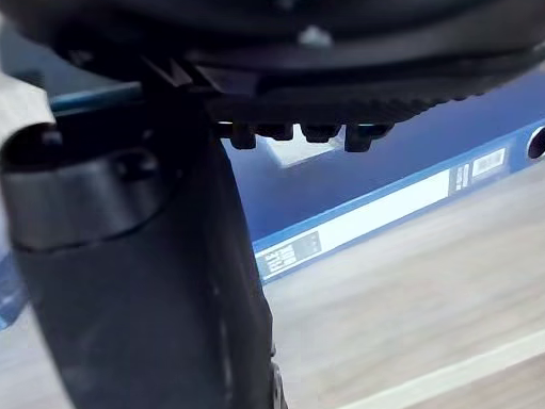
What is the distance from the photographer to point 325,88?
0.213 ft

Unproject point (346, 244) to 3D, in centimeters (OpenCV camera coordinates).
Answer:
(4.5, 2.4, 19.4)

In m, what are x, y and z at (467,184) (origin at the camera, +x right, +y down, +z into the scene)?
(0.118, -0.012, 0.194)

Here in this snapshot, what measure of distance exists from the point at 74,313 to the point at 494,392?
0.539 m

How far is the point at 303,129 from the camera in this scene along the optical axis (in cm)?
9.2

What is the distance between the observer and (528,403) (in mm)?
398

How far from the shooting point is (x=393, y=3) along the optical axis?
0.047 metres

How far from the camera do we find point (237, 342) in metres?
0.064

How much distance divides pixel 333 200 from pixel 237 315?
13.4 centimetres

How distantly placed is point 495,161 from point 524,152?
2.0 cm

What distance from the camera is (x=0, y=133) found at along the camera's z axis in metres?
0.359

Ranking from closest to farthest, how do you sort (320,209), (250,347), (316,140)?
(250,347)
(316,140)
(320,209)

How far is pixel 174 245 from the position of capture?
0.164 ft

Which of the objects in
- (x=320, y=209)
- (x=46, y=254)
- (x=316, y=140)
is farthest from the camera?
(x=320, y=209)

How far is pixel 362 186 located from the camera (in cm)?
19.1

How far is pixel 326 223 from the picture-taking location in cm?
18.7

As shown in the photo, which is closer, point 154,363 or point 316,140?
point 154,363

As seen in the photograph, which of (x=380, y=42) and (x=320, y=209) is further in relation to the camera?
(x=320, y=209)

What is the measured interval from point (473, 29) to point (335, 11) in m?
0.022

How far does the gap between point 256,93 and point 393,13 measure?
0.029 meters

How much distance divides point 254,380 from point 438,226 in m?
0.152

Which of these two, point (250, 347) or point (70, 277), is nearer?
point (70, 277)

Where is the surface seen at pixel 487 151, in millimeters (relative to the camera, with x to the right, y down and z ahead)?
(127, -31, 188)
